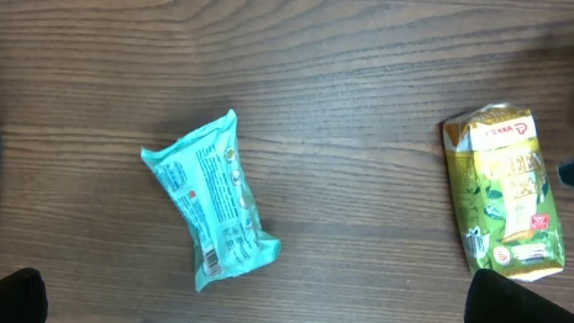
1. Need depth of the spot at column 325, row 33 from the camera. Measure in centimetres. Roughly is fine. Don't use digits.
thirty-five centimetres
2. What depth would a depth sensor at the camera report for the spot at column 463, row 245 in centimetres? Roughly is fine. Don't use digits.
thirty-six centimetres
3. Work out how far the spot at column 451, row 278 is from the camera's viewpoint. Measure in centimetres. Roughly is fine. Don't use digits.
thirty-six centimetres
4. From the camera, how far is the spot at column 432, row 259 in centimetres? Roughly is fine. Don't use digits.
thirty-six centimetres
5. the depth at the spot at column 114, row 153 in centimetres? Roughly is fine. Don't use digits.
thirty-three centimetres
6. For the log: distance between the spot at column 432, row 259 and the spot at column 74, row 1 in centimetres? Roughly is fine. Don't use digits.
thirty-eight centimetres
